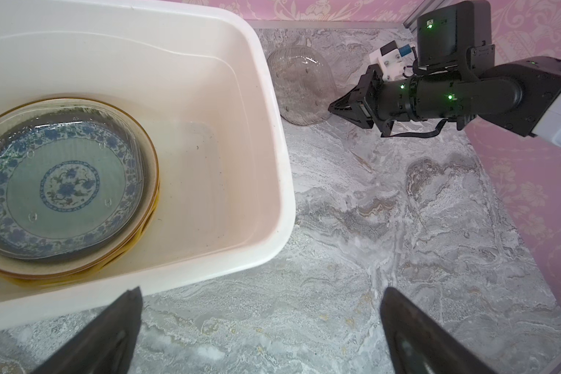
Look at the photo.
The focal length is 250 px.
**Question:** How much further along its pointing direction must the tool tip go to reach the level of the white plastic bin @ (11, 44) in inches? Tell me briefly.
**Answer:** 7.5 inches or so.

**Question:** Question for the scene: gripper goes 13 inches ahead in its facing direction — is the blue-patterned plate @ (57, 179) still beyond it?
**Answer:** no

**Question:** side-to-side offset of the white plastic bin from fingertips
In inches, please. Tell me briefly.
**Answer:** Maybe 9.0 inches left.

**Question:** what sideways move puts the gripper in line with the blue-patterned plate in inches? Tell me briefly.
**Answer:** Looks like 8.6 inches left.

